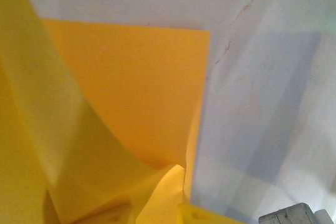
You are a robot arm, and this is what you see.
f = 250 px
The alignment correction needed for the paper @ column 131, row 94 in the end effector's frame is 0.7 centimetres to the left and 4.7 centimetres up.
